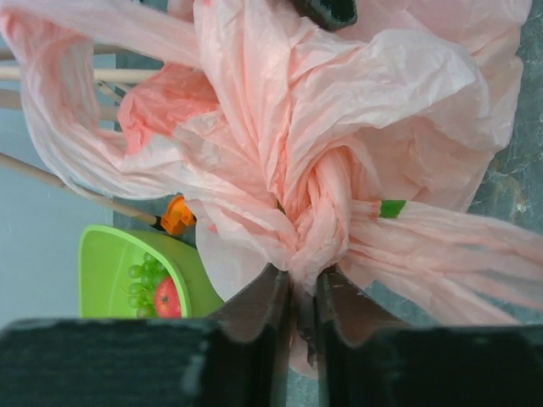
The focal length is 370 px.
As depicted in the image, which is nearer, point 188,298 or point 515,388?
point 515,388

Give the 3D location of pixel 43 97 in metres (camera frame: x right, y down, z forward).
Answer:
(-0.082, -0.038, 0.142)

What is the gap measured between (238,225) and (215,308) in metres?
0.318

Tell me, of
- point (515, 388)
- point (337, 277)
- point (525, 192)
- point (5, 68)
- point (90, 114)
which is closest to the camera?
point (515, 388)

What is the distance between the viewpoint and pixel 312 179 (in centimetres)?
12.2

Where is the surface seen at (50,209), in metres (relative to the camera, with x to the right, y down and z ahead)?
(-0.366, 0.011, 0.649)

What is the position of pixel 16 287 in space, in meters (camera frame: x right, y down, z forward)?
(-0.410, 0.136, 0.634)

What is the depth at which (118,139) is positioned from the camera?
0.154 m

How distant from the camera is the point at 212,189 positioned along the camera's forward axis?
5.07 inches

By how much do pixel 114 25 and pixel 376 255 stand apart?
12.4cm

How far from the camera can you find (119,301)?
0.608 metres

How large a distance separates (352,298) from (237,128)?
0.233 feet

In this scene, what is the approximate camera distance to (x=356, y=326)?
6.9cm

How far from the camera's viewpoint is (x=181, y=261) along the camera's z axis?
1.365 feet

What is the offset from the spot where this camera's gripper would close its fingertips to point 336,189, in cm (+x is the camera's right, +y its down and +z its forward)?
(0.7, -2.3, -3.4)

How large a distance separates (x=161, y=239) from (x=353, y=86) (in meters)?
0.397

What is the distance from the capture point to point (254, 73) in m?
0.123

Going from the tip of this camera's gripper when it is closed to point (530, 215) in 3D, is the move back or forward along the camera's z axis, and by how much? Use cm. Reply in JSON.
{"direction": "forward", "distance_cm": 7.9}

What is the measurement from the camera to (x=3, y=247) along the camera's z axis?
615mm

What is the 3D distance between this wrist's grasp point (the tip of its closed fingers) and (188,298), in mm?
268

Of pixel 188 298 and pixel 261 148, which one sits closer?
pixel 261 148

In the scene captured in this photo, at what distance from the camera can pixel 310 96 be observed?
11.8cm

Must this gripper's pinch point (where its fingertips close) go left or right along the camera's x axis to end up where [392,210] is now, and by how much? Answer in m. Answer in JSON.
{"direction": "right", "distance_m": 0.030}

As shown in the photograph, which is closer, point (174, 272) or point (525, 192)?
point (525, 192)

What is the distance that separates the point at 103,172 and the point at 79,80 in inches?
1.53

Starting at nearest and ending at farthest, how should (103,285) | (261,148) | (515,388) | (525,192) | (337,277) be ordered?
(515,388) → (337,277) → (261,148) → (525,192) → (103,285)

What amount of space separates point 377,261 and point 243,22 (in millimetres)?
95
